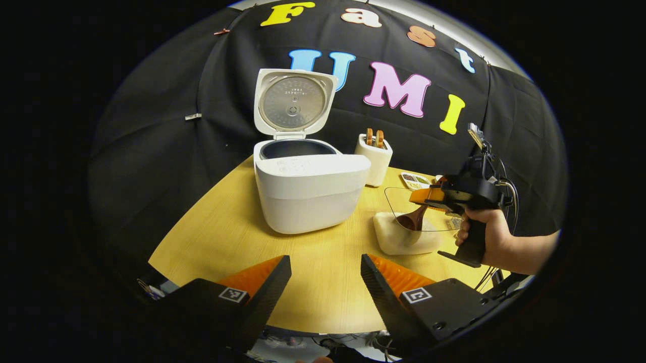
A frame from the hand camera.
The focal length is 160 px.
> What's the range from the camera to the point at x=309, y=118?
The point at x=309, y=118 sits 48.1cm from the camera.
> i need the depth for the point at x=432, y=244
Seen from the camera, the point at x=432, y=244 lies at a depth of 31.7cm.
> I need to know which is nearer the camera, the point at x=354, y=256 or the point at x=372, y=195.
In the depth comparison of the point at x=354, y=256 and the point at x=372, y=195, the closer one is the point at x=354, y=256.
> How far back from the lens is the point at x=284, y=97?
Looking through the camera, the point at x=284, y=97 is about 39.3cm away.
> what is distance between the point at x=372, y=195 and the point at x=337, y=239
The actual distance between the point at x=372, y=195 and the point at x=337, y=239 is close to 25.2cm.
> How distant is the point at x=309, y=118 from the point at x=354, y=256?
The point at x=354, y=256 and the point at x=309, y=118 sit about 47.0cm from each other.
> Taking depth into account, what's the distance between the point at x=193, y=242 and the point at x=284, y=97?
The distance of the point at x=193, y=242 from the point at x=284, y=97 is about 50.0cm.
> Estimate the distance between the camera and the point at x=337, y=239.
The z-distance from the camera to the point at x=337, y=239 is 36.0cm.
